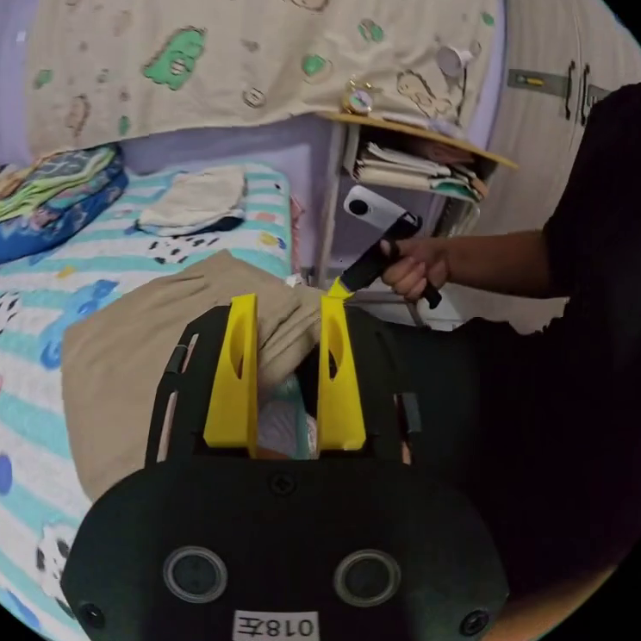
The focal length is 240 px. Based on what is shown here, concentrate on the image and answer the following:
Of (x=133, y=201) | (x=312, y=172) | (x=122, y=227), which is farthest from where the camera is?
(x=312, y=172)

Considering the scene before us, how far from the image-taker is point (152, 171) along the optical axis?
791 millimetres

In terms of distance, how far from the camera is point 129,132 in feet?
1.763

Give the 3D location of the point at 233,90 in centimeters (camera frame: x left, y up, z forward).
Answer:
(28.6, 81.8, 57.5)

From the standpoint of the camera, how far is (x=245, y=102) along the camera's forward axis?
61.9cm

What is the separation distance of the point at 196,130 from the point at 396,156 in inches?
30.90

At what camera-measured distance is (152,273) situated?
44.0 cm

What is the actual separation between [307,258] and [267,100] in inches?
31.20

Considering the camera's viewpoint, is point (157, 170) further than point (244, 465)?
Yes

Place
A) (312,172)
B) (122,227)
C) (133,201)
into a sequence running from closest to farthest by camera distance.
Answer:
(122,227) → (133,201) → (312,172)

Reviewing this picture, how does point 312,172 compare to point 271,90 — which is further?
point 312,172

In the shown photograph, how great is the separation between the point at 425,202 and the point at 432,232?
0.526 feet

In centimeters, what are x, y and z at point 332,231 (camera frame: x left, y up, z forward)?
(-4.9, 33.2, 86.8)

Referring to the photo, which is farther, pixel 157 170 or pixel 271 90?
pixel 157 170

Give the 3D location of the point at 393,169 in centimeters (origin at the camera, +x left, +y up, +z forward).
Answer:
(-22.7, 43.4, 61.0)

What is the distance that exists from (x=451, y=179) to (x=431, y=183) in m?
0.093

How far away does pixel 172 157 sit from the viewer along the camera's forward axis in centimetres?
76.4

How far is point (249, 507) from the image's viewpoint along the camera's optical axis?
1.75 inches

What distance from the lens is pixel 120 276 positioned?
1.350 feet

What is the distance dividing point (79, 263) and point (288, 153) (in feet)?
2.909

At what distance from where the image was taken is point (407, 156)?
59.3cm

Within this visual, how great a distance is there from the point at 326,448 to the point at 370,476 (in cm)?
1.7

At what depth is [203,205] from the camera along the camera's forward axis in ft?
1.938
